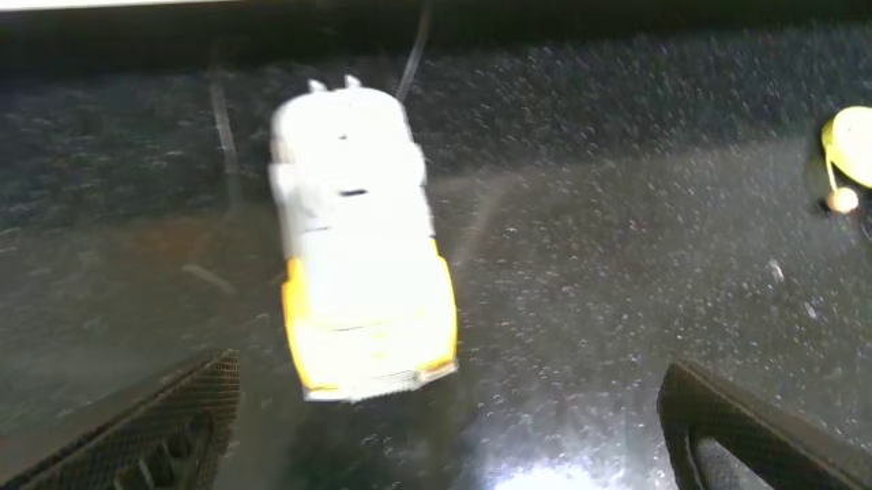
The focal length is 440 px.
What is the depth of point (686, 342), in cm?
20.1
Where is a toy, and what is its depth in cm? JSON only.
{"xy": [368, 294], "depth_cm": 12.7}
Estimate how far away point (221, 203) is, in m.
0.203
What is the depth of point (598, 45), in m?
0.263
